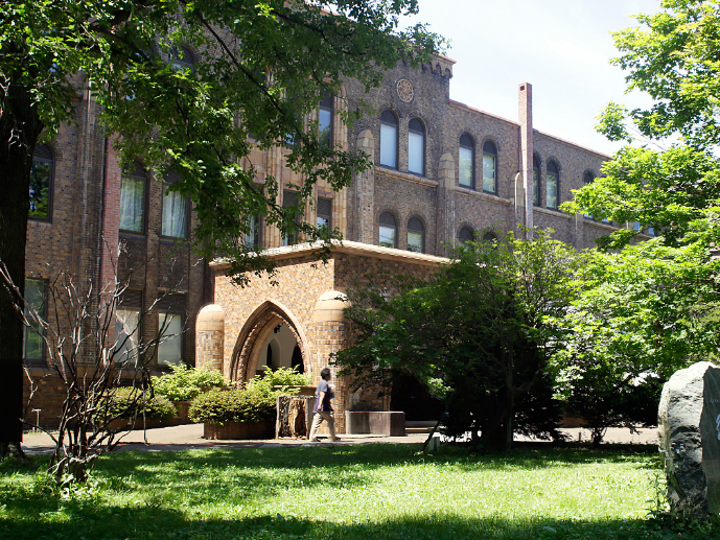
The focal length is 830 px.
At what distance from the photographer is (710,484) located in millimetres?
6715

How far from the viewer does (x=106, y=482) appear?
8.86 m

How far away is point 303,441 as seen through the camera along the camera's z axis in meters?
18.1

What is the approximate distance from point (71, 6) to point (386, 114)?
71.4ft

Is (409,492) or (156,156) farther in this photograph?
(156,156)

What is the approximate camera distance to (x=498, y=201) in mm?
35057

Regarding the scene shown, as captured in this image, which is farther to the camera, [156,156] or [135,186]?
[135,186]

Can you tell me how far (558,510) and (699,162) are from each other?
8.72 m

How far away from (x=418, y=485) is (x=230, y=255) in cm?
709

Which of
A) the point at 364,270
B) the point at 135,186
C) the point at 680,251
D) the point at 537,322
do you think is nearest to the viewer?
the point at 680,251

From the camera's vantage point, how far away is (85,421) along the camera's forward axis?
8.30m

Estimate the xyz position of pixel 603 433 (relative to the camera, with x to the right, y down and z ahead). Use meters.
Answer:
(5.21, 3.52, 17.53)

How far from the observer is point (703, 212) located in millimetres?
12665

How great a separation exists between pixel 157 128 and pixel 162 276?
428 cm

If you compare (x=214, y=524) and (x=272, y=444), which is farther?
(x=272, y=444)

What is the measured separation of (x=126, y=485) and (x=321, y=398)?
8774mm

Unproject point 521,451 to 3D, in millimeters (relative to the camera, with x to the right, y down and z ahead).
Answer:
(3052, 3429, 15530)

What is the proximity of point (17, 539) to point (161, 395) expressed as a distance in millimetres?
15172

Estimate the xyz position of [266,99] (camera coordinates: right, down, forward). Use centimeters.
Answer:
(-167, -308, 1525)

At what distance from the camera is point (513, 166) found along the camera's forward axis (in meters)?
35.9

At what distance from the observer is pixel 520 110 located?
1424 inches

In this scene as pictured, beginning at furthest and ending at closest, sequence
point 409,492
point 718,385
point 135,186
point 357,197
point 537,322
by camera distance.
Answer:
point 357,197 > point 135,186 > point 537,322 > point 409,492 > point 718,385

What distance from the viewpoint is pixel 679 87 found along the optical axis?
16109 millimetres
